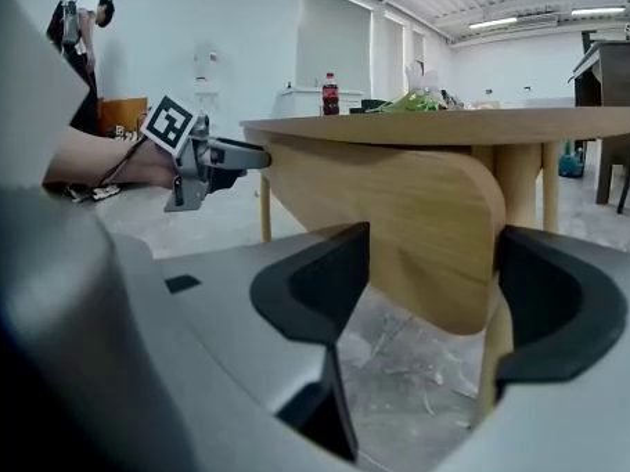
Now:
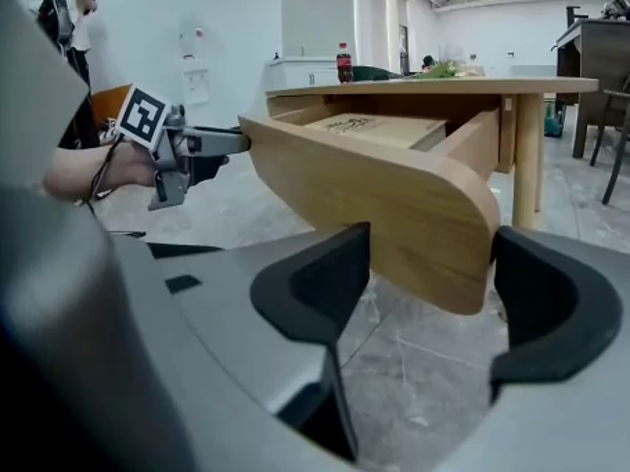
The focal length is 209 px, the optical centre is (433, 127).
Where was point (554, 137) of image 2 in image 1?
[574, 178]
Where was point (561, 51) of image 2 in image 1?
[579, 82]
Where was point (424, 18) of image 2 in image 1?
[440, 54]
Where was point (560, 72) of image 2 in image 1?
[578, 104]
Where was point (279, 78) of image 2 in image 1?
[289, 107]
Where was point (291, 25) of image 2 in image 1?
[306, 57]
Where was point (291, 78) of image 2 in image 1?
[300, 107]
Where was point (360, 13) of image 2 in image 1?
[376, 47]
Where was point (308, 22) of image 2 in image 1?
[323, 55]
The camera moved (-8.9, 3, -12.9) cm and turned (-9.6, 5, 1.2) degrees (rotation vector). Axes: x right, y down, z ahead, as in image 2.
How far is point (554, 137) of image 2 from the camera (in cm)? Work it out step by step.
Same point in image 1: (574, 178)
Lens distortion: too large to triangulate
Depth: about 145.7 cm
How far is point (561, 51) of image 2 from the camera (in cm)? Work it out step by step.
Same point in image 1: (579, 82)
Lens distortion: too large to triangulate
Depth: about 152.7 cm
